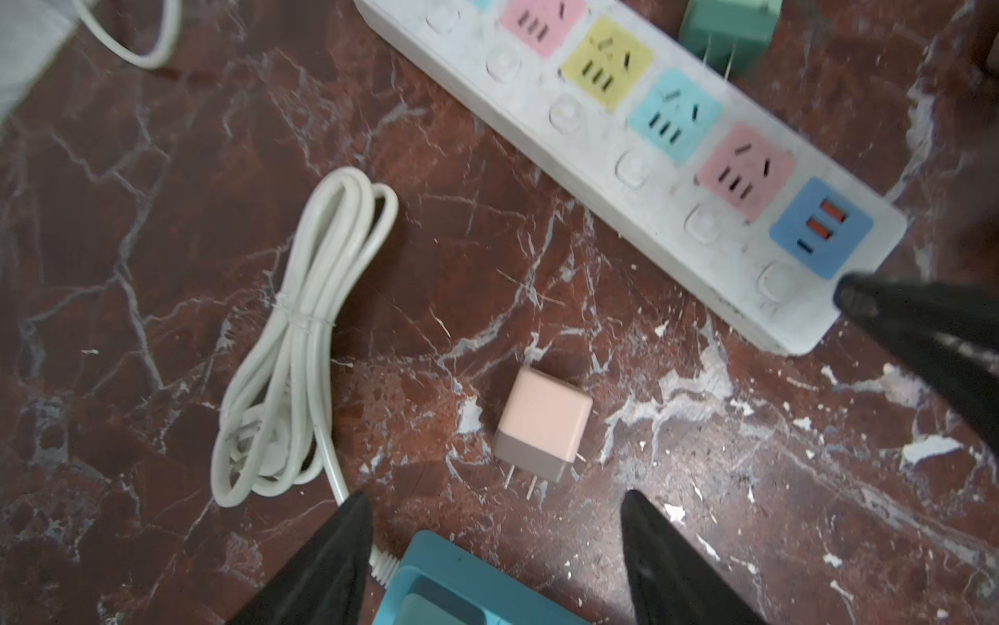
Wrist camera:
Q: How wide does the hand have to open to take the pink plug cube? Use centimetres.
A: 4.1 centimeters
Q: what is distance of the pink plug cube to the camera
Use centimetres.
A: 17.6 centimeters
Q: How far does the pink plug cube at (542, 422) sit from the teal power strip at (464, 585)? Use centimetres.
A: 9.0 centimeters
